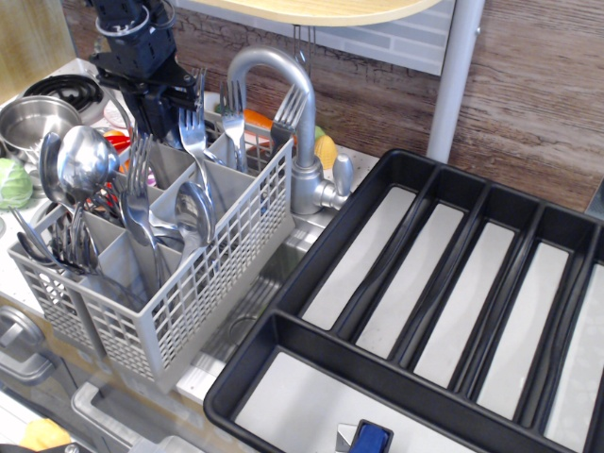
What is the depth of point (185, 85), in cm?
45.5
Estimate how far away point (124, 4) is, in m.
0.414
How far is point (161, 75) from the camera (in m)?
0.465
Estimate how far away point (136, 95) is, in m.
0.484
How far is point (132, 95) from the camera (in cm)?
48.3
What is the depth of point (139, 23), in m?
0.428
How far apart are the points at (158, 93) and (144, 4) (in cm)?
7.2
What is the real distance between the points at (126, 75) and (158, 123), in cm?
4.8
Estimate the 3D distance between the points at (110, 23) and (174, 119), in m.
0.111
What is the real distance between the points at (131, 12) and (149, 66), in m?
0.048
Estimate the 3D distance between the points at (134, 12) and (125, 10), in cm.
0.7
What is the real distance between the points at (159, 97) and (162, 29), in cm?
5.4
